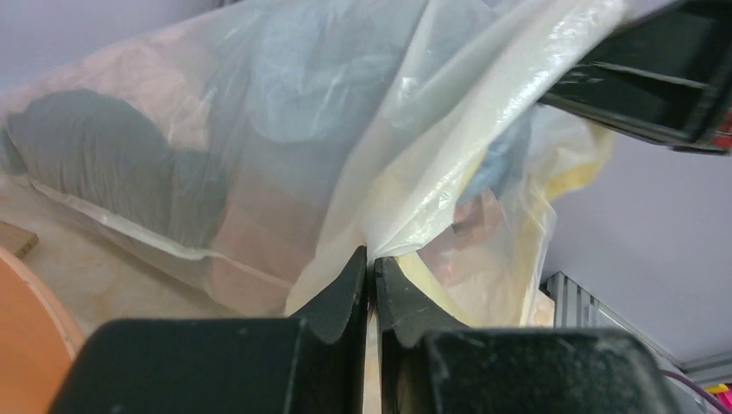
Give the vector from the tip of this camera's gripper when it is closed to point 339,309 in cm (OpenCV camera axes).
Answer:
(-0.8, 0.5, -6.2)

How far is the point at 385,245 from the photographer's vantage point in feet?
0.444

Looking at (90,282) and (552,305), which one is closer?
(90,282)

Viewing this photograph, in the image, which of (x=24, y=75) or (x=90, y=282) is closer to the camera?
(x=90, y=282)

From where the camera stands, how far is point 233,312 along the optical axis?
0.364 meters

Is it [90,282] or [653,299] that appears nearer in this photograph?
[90,282]

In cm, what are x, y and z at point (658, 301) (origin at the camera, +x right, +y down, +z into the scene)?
(48.1, 15.9, 62.0)

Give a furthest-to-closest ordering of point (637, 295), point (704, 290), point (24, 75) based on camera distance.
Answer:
point (637, 295), point (704, 290), point (24, 75)

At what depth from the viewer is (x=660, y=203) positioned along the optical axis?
52.6cm

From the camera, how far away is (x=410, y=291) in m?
0.101

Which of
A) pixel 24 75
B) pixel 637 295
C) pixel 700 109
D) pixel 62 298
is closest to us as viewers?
pixel 700 109

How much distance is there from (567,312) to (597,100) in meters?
0.524

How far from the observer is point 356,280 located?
110mm

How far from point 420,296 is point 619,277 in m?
0.670

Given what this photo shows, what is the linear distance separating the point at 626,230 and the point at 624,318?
20.2 cm

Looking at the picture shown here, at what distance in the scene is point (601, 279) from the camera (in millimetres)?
640

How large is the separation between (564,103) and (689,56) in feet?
0.174

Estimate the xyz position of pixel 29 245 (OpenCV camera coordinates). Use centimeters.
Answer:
(-29.8, 3.3, 32.1)

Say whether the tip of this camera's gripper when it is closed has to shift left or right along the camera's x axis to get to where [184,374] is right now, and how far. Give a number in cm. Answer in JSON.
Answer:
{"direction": "left", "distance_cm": 1.6}

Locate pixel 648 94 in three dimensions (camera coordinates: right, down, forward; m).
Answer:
(0.134, -0.055, 0.179)

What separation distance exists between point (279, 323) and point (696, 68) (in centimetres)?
21.6

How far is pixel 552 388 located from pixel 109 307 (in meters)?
0.393

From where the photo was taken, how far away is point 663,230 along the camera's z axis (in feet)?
1.794

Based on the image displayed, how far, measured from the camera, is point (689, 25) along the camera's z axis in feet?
0.550

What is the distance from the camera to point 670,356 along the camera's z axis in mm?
667

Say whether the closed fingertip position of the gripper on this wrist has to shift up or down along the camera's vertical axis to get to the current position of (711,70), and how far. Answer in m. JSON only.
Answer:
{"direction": "up", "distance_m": 0.079}

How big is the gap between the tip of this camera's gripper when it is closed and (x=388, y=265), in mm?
24
